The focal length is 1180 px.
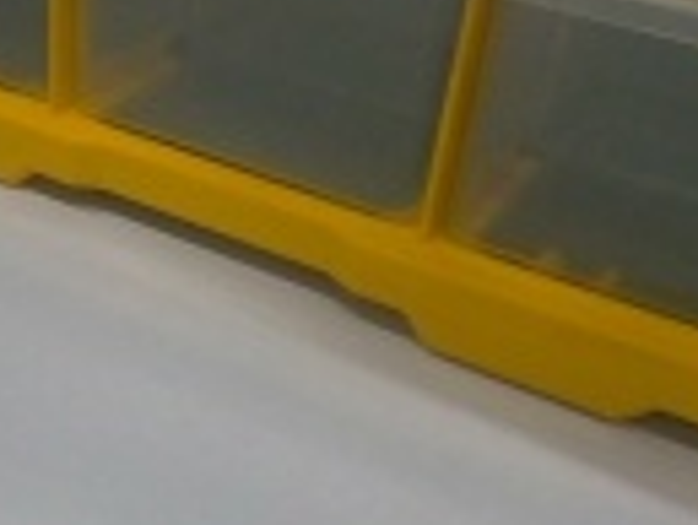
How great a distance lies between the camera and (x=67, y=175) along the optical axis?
0.351 metres

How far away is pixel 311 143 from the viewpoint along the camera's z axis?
323 mm

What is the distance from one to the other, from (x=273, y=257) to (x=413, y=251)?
0.052 meters

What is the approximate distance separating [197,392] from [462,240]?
0.078 metres

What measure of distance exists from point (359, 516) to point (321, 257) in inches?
3.41

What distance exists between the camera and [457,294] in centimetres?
30.5

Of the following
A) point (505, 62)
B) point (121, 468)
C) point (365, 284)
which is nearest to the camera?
point (121, 468)

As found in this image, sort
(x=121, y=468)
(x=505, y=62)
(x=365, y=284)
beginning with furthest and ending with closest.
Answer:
(x=365, y=284) → (x=505, y=62) → (x=121, y=468)

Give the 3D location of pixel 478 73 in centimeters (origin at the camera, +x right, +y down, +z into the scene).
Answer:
(2.8, -4.3, 29.2)

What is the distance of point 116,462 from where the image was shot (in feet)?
0.851

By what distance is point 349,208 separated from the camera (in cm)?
32.4

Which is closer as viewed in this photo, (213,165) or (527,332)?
(527,332)

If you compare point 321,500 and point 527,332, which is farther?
point 527,332

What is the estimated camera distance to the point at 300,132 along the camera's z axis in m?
0.323

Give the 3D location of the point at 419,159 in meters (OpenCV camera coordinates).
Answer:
(0.016, -0.025, 0.309)

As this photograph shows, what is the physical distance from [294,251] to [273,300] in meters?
0.015

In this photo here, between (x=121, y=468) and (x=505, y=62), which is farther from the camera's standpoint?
(x=505, y=62)

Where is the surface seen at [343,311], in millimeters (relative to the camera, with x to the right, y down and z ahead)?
(-2, 13, 327)

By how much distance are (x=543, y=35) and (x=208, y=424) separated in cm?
11.5

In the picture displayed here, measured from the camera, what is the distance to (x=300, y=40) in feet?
1.021

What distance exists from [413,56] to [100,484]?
0.418 feet

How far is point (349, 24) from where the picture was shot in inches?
11.91

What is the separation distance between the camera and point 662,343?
0.289m
